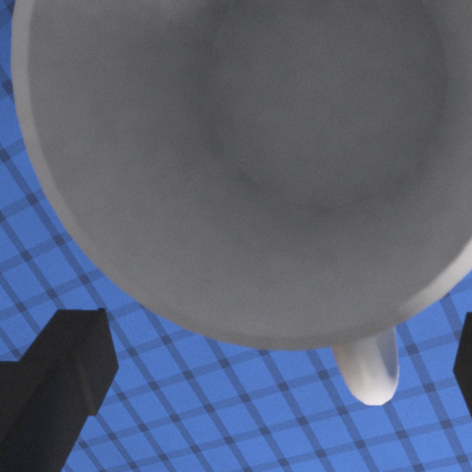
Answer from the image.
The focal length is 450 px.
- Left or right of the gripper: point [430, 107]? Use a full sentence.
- Point [430, 107] lies to the gripper's right.
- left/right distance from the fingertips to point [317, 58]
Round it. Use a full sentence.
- The side-to-side move that centers the gripper on point [317, 58] is 1 cm to the right.
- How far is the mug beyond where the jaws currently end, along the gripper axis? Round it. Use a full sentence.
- The fingertips would draw level with the mug after a forward move of 6 cm.
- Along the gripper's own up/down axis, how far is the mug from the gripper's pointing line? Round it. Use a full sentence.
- Relative to where the jaws point in the wrist view, the mug is 3 cm up.
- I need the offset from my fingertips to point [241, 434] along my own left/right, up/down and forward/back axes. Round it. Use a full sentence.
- For the tool tip to get to point [241, 434], move it 2 cm to the left, 10 cm down and 5 cm forward.
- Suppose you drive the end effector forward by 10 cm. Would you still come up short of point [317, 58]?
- No.
